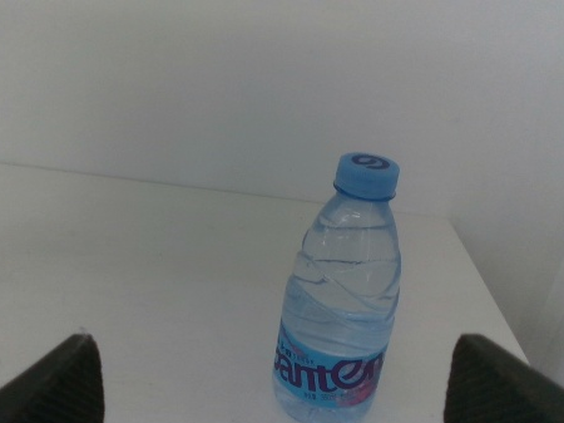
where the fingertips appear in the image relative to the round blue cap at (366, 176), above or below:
Below
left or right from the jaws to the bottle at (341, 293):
Right
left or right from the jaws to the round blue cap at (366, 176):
Right
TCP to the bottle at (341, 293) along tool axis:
17.3 centimetres
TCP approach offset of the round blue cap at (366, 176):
17.1 centimetres
